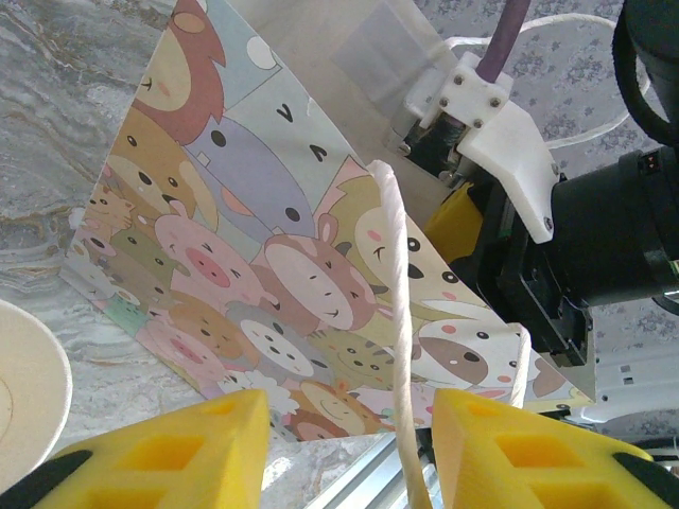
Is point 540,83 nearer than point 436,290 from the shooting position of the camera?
No

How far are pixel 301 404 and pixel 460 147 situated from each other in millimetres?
197

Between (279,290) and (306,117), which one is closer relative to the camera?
(306,117)

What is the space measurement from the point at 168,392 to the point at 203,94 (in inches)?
10.14

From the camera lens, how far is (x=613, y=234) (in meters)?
0.15

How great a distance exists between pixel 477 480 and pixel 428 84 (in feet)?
0.45

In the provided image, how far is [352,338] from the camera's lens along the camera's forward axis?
193 millimetres

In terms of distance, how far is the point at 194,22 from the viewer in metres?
0.12

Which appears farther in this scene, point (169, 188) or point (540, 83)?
point (540, 83)

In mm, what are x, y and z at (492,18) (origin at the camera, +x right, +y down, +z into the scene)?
(251, -401, 698)

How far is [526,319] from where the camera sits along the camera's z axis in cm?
15.8

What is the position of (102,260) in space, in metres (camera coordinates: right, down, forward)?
(-0.149, 0.003, 0.255)

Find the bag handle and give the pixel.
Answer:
(396,319)

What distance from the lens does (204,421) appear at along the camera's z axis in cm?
7.3

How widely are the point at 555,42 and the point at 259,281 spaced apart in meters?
0.68

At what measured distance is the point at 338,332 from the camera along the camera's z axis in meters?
0.19

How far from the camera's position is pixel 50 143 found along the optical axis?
0.32 meters

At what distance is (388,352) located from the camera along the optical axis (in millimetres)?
187
